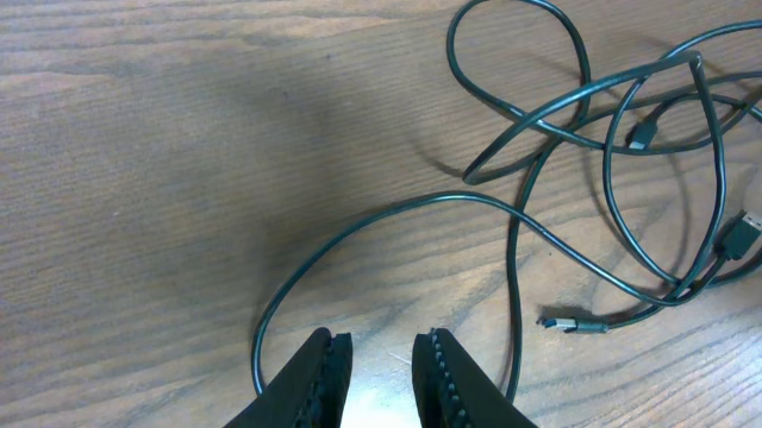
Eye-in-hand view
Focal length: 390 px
how far is the small plug at (x=744, y=230) away from the gripper tips
290 mm, roughly.

